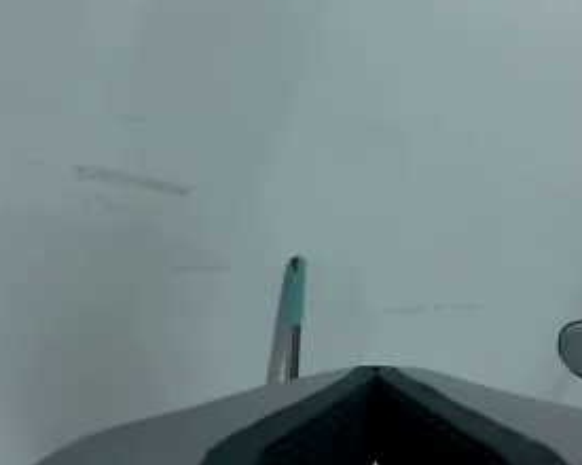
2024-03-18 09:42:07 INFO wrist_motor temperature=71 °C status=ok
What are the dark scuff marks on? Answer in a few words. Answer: The pale, plain surface
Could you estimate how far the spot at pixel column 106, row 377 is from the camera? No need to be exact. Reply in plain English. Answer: It's 17 inches away.
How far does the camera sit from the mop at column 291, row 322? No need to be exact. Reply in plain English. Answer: The camera is 19 inches from the mop at column 291, row 322.
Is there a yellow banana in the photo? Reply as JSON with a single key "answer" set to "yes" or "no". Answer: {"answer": "no"}
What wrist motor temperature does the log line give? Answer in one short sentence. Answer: The log line gives a wrist motor temperature of 71 °C.
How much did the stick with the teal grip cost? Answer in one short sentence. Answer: The photo doesn't show what the stick cost, so I can't tell.
